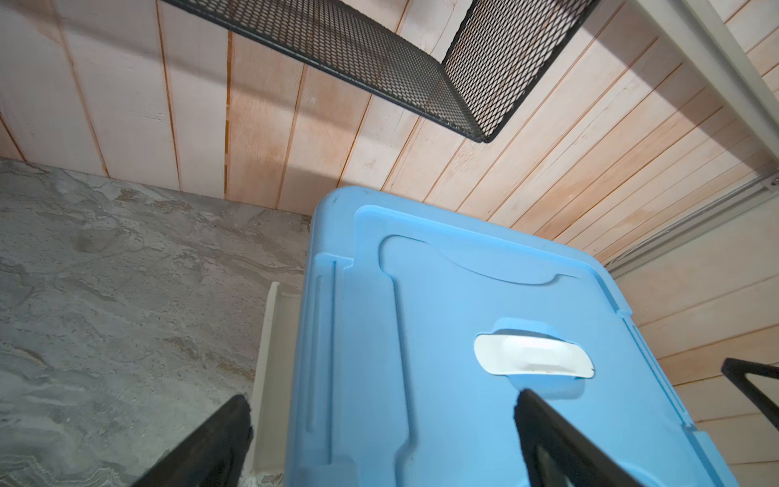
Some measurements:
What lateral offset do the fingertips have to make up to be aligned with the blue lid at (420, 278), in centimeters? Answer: Right 3.0 cm
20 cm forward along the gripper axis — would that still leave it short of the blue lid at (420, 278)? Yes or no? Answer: No
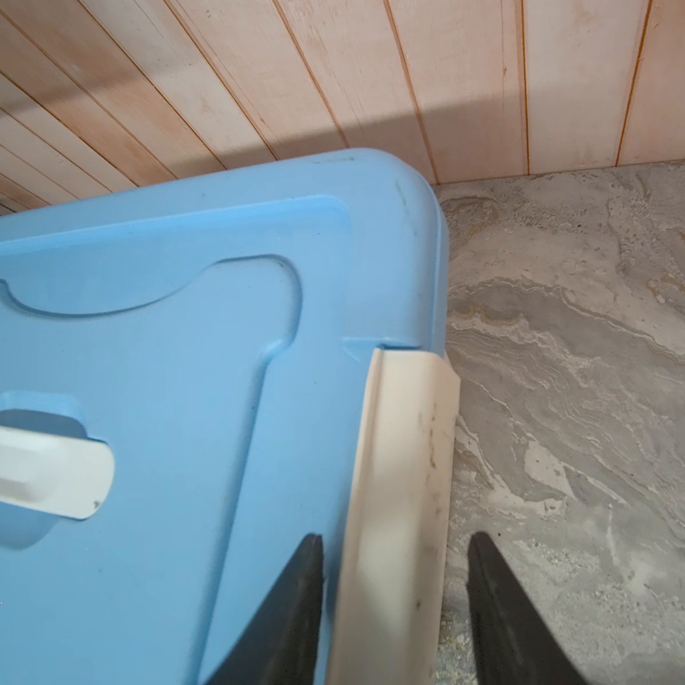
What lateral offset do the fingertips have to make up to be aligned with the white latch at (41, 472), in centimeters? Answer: Left 12.9 cm
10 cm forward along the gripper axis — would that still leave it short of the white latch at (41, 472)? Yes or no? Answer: No
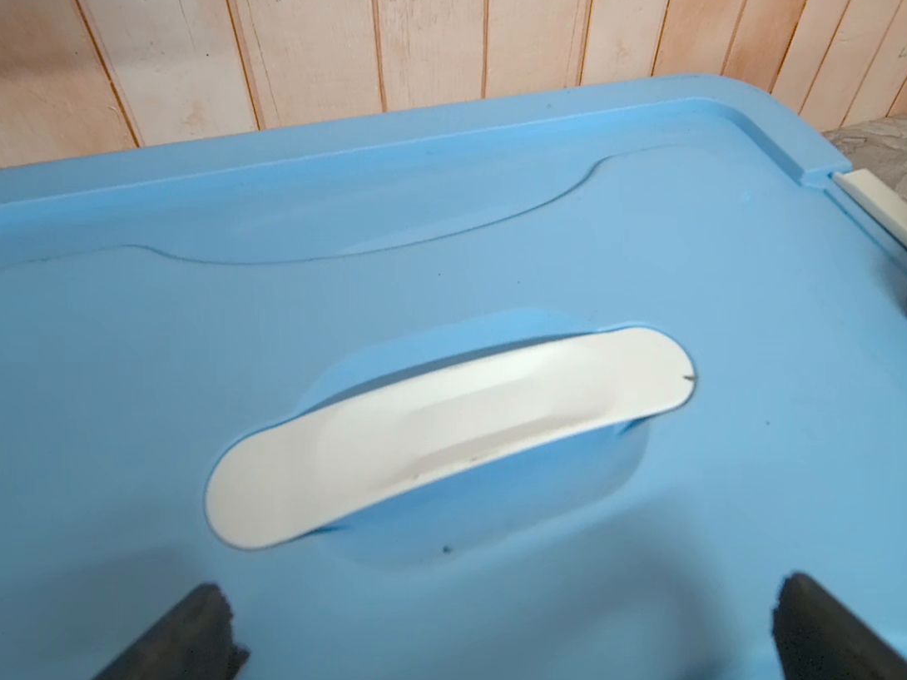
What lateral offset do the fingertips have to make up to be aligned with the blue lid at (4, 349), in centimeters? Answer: Left 11.7 cm
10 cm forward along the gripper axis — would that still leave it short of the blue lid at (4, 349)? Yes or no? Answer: No
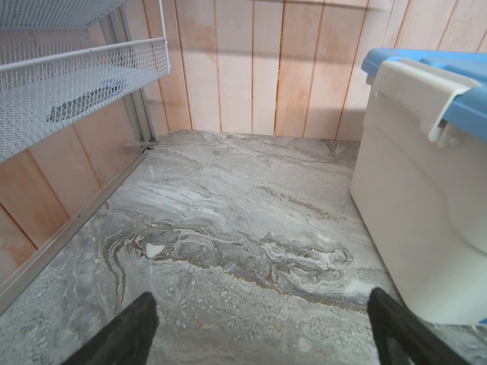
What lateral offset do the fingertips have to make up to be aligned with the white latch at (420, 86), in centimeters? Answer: Right 11.6 cm
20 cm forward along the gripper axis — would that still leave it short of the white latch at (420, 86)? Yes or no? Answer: No
